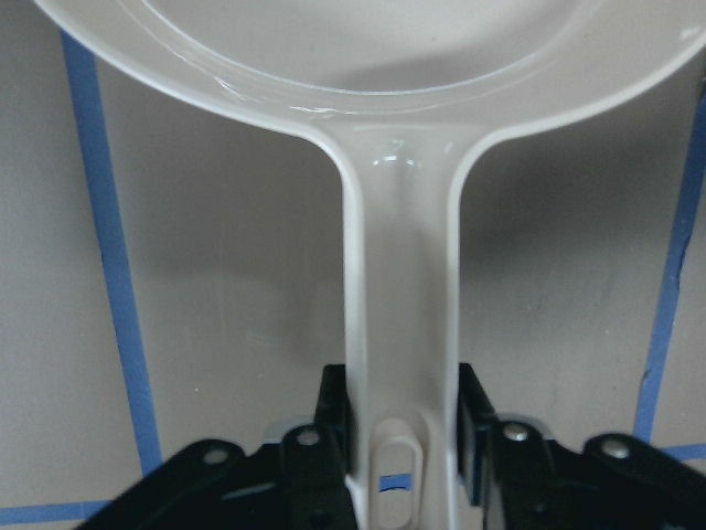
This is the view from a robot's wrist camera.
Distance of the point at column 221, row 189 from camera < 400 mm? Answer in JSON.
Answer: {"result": true}
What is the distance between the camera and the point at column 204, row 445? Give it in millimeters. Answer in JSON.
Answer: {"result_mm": 104}
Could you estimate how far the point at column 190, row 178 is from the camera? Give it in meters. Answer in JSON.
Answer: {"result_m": 0.197}
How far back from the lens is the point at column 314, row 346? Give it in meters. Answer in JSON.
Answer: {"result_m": 0.226}
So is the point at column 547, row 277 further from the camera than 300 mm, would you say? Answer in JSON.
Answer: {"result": false}
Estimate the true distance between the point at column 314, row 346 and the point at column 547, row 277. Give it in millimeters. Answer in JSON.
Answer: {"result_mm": 107}
